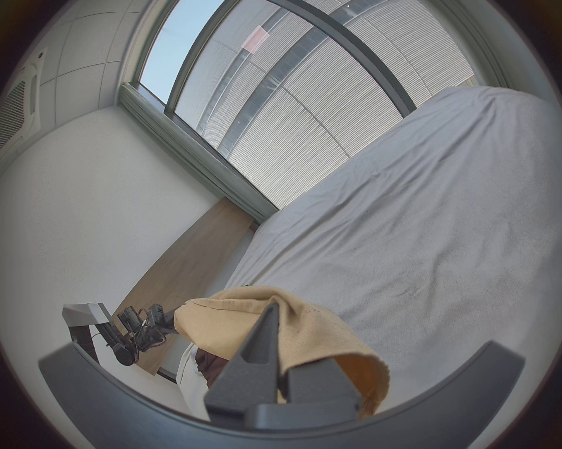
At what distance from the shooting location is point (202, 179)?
1.40m

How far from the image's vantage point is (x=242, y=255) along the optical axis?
1.32m

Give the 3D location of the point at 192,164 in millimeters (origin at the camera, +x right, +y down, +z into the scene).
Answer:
(-857, -588, 1303)

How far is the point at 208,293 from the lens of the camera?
0.95m

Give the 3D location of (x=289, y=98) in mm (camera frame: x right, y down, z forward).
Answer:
(68, -948, 933)

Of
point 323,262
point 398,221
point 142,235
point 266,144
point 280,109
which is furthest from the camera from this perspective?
point 266,144

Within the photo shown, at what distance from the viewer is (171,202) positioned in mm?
1143

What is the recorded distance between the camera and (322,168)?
1.20 m

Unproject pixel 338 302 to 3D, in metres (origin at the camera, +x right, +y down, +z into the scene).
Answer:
(0.128, 0.171, 0.298)

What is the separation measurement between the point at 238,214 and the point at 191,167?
675 millimetres

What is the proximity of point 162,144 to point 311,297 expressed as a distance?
1917mm

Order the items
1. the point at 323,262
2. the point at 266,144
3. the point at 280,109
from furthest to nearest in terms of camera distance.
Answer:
the point at 266,144 > the point at 280,109 > the point at 323,262

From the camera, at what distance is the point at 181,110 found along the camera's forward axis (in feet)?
3.87

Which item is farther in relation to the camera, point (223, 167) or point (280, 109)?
point (223, 167)

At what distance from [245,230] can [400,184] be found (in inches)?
50.10

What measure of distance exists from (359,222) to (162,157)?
1.82 m

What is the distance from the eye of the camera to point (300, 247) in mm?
603

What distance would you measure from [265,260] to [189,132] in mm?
1477

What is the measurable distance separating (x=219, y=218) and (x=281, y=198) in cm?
61.3

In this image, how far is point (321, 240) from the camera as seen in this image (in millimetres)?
528

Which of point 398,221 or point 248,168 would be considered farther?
point 248,168

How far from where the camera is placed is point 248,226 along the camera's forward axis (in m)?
1.47

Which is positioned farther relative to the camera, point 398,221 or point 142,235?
point 142,235
